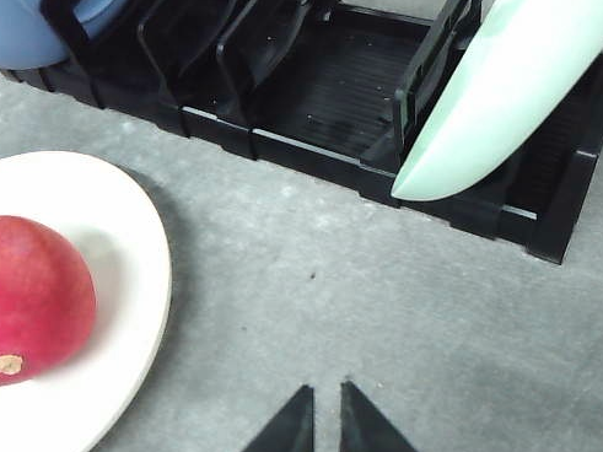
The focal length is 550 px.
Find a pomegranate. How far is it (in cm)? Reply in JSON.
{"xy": [11, 305], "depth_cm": 23.7}
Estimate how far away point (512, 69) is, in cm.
14.4
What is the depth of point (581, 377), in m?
0.235
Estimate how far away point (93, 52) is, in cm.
35.1
